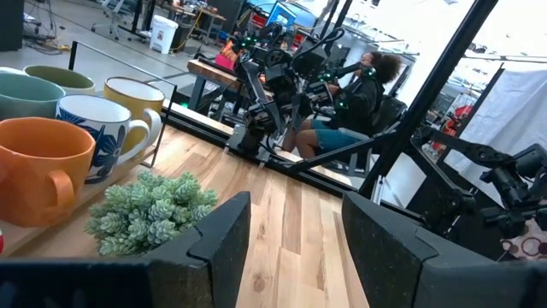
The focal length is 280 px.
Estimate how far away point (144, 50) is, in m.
4.853
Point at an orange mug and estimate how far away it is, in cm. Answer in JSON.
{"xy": [38, 167], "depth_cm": 26.5}
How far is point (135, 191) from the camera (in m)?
0.294
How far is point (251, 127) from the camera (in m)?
0.751
